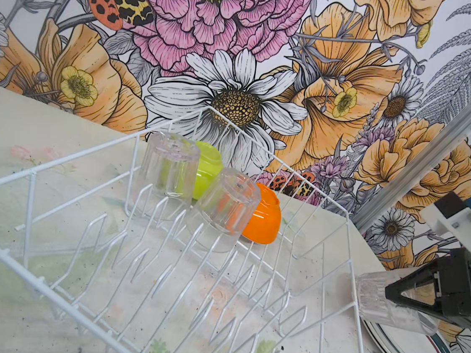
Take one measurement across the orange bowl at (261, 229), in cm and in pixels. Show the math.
Physical size ≈ 9.1 cm
Edges: (257, 242), (272, 191)
Size in pixels = √((272 - 257)² + (242 - 191)²) = 53 px
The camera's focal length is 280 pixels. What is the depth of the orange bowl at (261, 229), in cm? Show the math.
Depth = focal length · physical size / size in pixels = 280 · 9.1 / 53 = 48.1 cm
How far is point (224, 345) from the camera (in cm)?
34.0
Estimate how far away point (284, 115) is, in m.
0.622
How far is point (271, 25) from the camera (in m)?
0.502
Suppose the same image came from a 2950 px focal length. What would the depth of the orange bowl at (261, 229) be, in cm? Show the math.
Depth = focal length · physical size / size in pixels = 2950 · 9.1 / 53 = 506.5 cm
